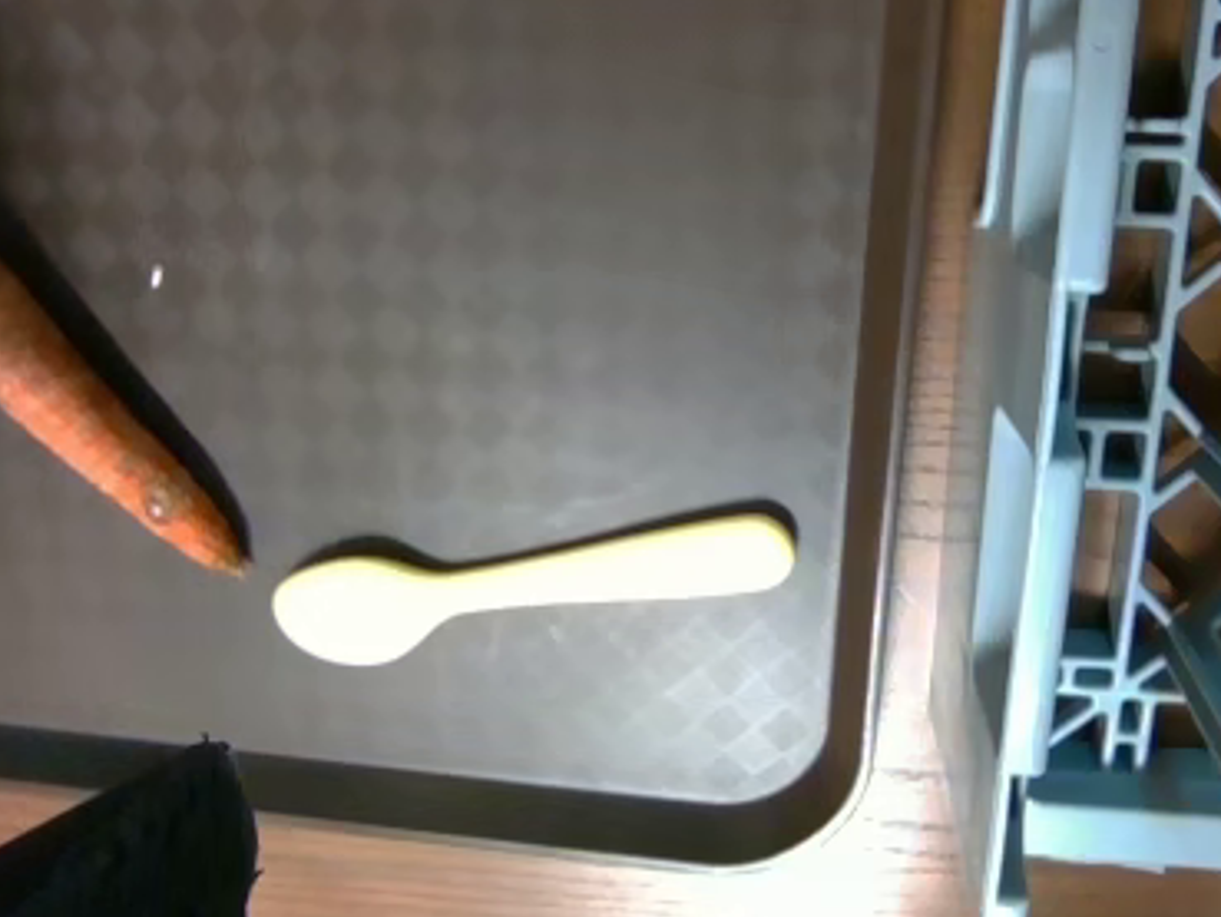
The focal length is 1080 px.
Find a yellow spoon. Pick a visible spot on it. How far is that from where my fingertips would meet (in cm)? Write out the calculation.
Where the fingertips would meet: pixel (755, 833), depth: about 9.5 cm
Yellow spoon: pixel (359, 607), depth: about 32.0 cm
Forward = object depth - fingertip depth = 32.0 - 9.5 = 22.5 cm
Right of the fingertips: about -11.9 cm
Down from the fingertips: about 1.5 cm
Total distance = sqrt(forward^2 + right^2 + down^2) = sqrt(22.5^2 + (-11.9)^2 + 1.5^2) = 25.5 cm
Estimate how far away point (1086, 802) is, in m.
0.29
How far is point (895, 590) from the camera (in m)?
0.30
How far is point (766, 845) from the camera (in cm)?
33.1
